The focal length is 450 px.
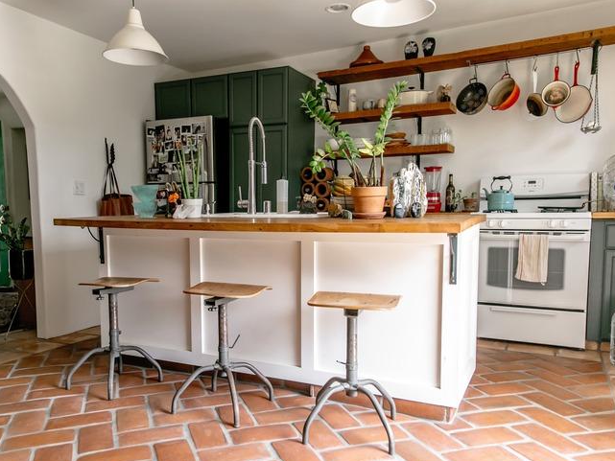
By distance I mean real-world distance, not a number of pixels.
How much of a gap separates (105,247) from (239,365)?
4.02 feet

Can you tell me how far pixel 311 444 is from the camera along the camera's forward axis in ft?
6.30

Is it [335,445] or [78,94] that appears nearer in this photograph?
[335,445]

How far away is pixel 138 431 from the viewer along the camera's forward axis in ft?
6.69

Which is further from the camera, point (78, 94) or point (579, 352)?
point (78, 94)

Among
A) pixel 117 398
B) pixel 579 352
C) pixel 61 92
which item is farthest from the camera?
pixel 61 92

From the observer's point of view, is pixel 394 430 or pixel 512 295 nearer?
pixel 394 430

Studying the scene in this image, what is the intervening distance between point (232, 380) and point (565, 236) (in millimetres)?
2515

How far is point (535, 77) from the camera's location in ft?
12.0

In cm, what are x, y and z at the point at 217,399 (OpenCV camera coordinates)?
(-48, 90, 238)

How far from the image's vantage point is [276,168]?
14.0ft

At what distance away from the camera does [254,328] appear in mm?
2514

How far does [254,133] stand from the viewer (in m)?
4.21

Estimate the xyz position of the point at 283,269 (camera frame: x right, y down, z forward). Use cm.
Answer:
(-13, 21, 239)

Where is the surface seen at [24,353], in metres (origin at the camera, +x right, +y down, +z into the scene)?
(-2.04, 0.88, 3.22)

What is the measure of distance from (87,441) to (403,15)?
246 cm

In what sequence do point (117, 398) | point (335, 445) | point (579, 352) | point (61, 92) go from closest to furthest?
point (335, 445), point (117, 398), point (579, 352), point (61, 92)

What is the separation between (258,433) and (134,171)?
134 inches

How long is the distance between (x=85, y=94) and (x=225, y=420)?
129 inches

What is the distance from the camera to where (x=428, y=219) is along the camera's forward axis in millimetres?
2088

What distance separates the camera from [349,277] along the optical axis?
7.34 ft

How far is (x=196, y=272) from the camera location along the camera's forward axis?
259 centimetres

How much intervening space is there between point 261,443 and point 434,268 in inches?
43.0
